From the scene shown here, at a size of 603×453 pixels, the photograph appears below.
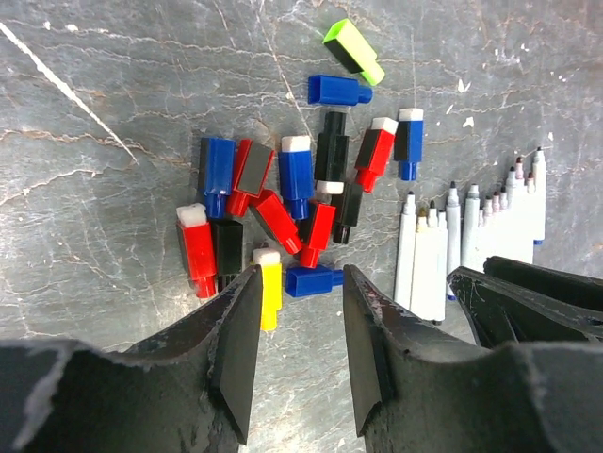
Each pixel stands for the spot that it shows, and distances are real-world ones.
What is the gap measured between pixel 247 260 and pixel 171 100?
80mm

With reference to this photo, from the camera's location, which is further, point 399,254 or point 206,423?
point 399,254

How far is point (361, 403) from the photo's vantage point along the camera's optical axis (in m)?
0.099

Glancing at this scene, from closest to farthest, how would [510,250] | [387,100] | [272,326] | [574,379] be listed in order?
[574,379]
[272,326]
[387,100]
[510,250]

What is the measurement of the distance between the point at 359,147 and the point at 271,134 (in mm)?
54

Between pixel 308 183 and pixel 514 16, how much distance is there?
0.669 ft

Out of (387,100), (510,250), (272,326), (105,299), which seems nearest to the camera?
(105,299)

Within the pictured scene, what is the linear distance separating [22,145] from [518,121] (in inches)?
12.08

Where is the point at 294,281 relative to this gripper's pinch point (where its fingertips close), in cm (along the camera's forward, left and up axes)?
(3.9, 0.4, -0.9)

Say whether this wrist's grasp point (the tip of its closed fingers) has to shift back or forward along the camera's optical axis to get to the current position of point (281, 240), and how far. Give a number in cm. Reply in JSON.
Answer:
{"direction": "forward", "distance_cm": 2.7}

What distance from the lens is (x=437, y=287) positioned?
9.97 inches

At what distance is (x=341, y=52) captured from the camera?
0.587ft

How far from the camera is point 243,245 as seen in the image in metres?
0.180

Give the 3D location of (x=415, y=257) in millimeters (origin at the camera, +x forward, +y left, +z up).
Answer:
(238, -70, -20)

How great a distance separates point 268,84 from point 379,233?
0.109 m

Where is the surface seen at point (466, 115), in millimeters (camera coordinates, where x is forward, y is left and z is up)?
(246, -107, 74)

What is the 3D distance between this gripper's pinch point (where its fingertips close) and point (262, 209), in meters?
0.037

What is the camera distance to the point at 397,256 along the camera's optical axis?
0.779ft

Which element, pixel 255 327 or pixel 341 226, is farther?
pixel 341 226

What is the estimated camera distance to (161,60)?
0.145m

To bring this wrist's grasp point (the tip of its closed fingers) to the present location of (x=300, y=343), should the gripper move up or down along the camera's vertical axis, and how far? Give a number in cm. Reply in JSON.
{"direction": "down", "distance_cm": 4.8}

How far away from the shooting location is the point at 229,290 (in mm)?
114

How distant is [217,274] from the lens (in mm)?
164

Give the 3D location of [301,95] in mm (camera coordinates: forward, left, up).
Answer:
(180, 3, 64)

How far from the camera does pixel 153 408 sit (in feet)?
0.165

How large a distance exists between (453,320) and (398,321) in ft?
0.730

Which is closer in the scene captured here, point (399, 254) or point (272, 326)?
point (272, 326)
